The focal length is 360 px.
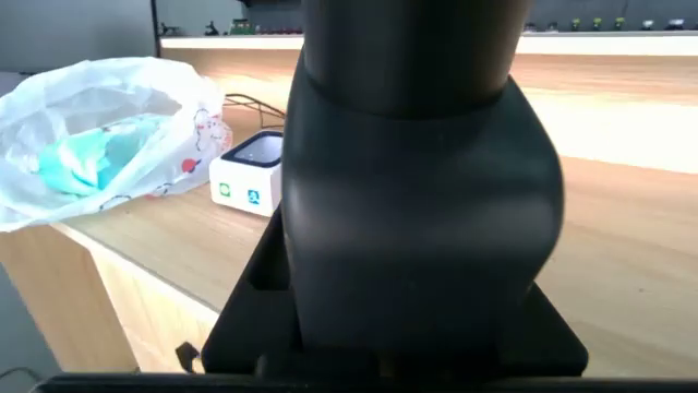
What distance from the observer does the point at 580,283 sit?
12.27 inches

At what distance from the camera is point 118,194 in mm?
430

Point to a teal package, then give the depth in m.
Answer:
(82,158), 0.466 m

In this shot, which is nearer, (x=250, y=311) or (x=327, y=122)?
(x=327, y=122)

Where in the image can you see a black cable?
(257, 106)

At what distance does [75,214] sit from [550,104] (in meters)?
0.614

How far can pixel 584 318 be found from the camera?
10.84 inches

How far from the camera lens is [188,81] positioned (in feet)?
1.992

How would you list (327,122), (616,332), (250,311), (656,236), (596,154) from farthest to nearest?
(596,154)
(656,236)
(616,332)
(250,311)
(327,122)

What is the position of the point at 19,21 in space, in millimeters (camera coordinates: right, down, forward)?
(-794, -421, 857)

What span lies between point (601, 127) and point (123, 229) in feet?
2.021

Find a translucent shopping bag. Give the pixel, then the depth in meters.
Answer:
[131,98], 0.600 meters

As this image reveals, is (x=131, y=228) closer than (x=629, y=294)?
No

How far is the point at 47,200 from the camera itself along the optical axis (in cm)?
46.6

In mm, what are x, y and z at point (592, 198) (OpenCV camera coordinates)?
(301, 2, 441)

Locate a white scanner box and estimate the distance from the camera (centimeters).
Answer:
[250, 181], 41.0 centimeters

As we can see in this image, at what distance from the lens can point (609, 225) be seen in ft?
1.276

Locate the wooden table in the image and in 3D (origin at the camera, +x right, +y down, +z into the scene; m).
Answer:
[611,251], at (0.258, 0.054, 0.350)

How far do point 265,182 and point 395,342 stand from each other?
0.353m

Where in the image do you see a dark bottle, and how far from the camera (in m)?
(414, 186), 0.049 m

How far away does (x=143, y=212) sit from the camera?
465 mm

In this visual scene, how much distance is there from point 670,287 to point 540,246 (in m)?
0.358

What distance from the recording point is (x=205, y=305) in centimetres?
30.4
